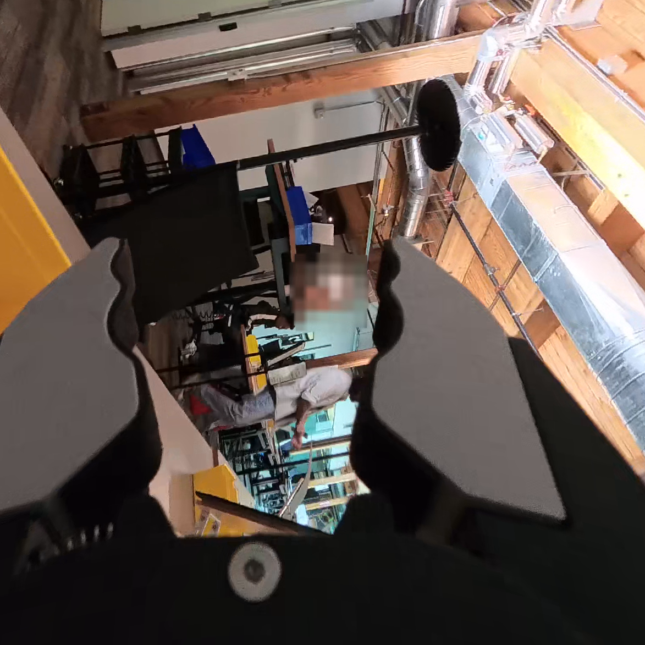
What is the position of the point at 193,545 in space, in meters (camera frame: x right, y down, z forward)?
(-0.016, 0.026, 0.055)

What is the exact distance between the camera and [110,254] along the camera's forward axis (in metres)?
0.11

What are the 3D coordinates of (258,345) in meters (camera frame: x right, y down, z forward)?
(-0.727, 0.198, 4.654)

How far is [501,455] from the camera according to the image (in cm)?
7.5

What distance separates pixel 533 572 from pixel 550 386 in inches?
1.35

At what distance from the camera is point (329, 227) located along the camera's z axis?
8.045ft

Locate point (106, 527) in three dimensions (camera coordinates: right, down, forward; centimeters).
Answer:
(-3.5, 3.2, 7.1)

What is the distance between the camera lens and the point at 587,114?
2503 millimetres

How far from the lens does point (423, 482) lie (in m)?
0.07

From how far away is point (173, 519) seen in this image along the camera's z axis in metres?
1.09

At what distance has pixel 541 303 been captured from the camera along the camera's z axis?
146.13 inches

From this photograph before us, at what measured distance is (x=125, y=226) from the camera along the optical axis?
85.0cm

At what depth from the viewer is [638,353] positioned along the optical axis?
2297 mm
